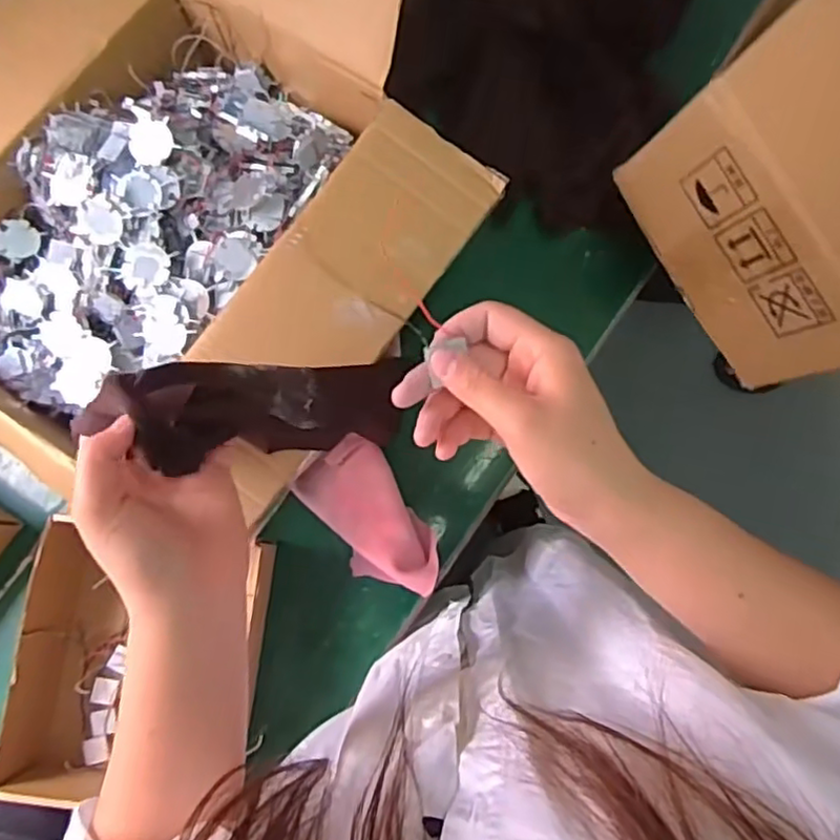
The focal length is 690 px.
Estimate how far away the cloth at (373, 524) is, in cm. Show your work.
Edges: (322, 452), (428, 595)
True size ≈ 15.4 cm
Size in the image = sqrt((428 - 322)^2 + (595 - 452)^2) = 178 px
Distance from the camera = focal length * true size / size in the image = 690 * 15.4 / 178 = 59.7 cm
